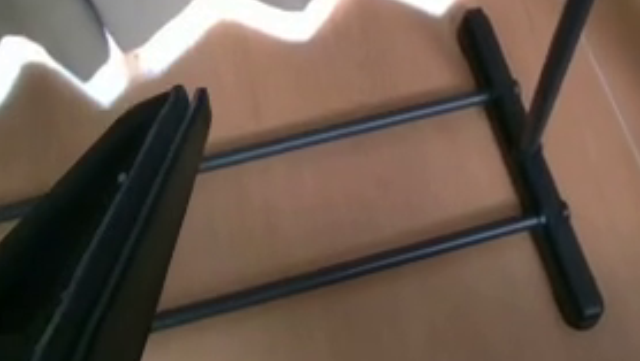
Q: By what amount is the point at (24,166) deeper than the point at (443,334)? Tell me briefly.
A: Around 15.1 centimeters deeper.
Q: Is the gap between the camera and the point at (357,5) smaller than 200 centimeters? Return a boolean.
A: True
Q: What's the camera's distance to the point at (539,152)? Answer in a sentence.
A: It's roughly 84.8 centimeters from the lens.
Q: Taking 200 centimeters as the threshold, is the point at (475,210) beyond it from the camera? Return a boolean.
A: False
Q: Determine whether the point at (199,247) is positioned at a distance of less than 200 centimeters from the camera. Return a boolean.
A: True
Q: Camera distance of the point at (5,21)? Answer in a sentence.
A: The camera is 91.3 centimeters from the point at (5,21).
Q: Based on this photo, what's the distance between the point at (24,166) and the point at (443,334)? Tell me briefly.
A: 53.3 centimeters or so.
